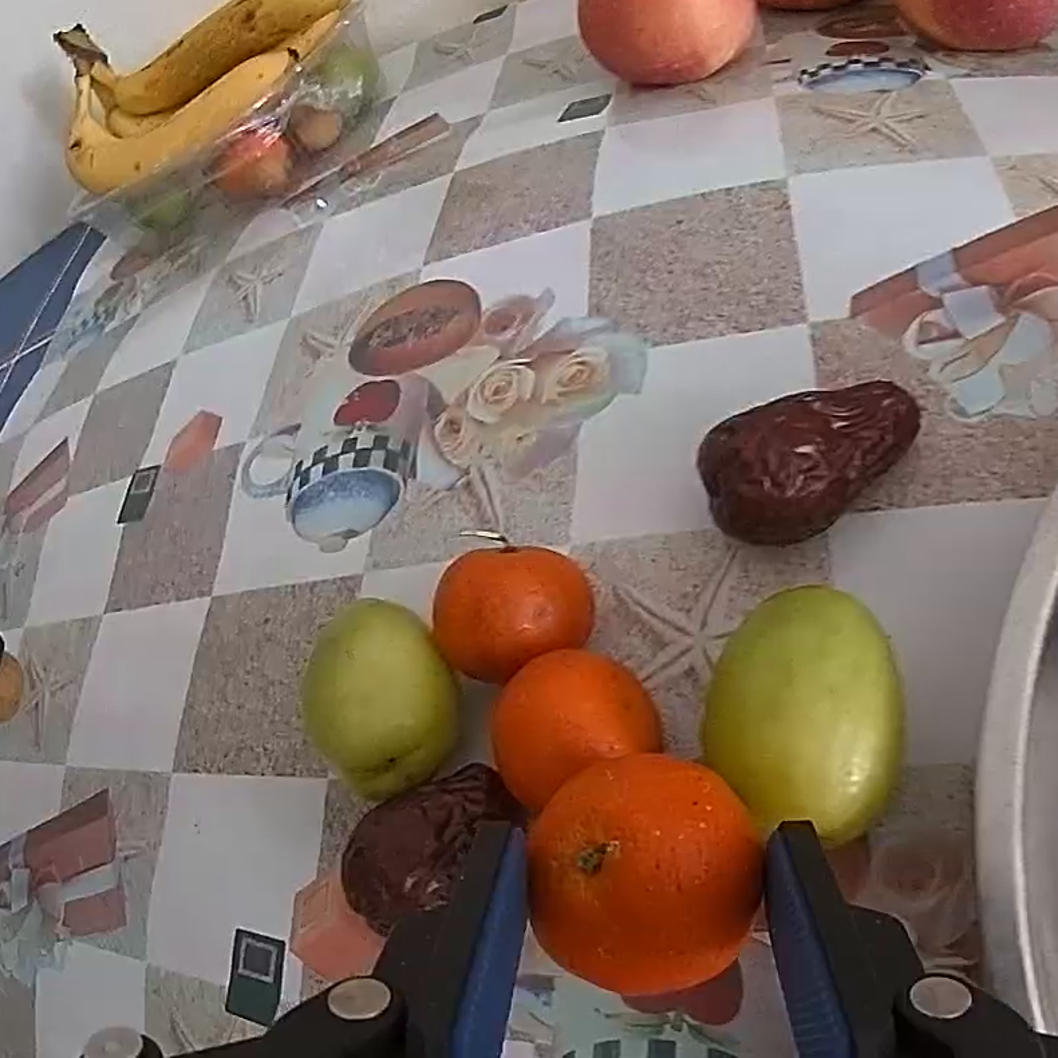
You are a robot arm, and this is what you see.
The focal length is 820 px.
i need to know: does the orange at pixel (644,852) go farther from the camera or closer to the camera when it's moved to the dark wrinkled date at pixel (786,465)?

Farther.

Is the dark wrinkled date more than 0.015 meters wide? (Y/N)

Y.

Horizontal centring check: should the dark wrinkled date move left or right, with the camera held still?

Left.

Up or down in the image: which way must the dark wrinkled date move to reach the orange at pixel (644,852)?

Down.

